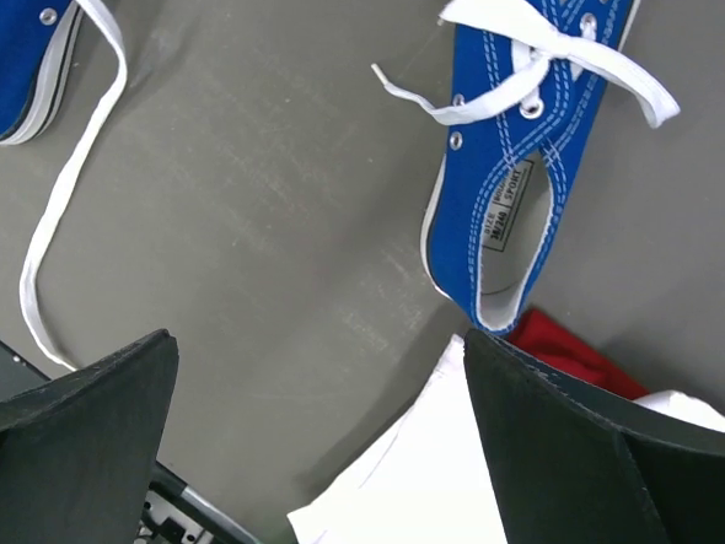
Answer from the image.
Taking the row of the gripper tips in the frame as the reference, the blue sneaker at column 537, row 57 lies above it.
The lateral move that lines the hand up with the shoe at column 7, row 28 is 15.0 centimeters left.
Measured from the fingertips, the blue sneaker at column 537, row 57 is 14.3 centimeters away.
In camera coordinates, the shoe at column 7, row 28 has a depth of 22.6 centimeters.
